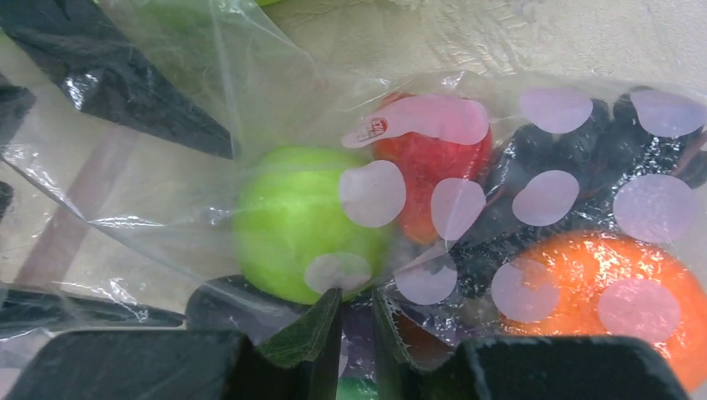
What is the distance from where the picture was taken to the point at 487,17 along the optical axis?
196mm

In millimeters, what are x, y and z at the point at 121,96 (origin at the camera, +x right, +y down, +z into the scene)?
(-95, -43, 143)

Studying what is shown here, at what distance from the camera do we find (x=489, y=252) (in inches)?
5.87

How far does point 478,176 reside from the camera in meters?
0.15

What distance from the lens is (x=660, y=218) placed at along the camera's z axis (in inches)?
5.39

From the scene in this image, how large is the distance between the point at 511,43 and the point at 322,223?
14.4 cm

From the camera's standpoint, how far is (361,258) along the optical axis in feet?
0.49

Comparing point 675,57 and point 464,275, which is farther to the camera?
point 675,57

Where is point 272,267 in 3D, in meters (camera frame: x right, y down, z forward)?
(-0.037, 0.026, 0.152)

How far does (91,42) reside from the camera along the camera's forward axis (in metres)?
0.13

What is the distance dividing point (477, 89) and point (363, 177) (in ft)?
0.33

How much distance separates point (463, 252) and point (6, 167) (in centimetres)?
32.3

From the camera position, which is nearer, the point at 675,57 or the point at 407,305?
the point at 407,305

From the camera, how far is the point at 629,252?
0.462 feet

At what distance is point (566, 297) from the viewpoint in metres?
0.14

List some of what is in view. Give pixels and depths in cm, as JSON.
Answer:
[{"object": "red pepper", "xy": [434, 157], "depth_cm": 14.7}, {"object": "orange fruit", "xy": [584, 266], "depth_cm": 14.3}, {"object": "glossy lime-green ball", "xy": [292, 221], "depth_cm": 14.7}]

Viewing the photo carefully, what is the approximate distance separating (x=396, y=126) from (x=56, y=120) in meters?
0.25

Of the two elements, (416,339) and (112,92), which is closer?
(416,339)
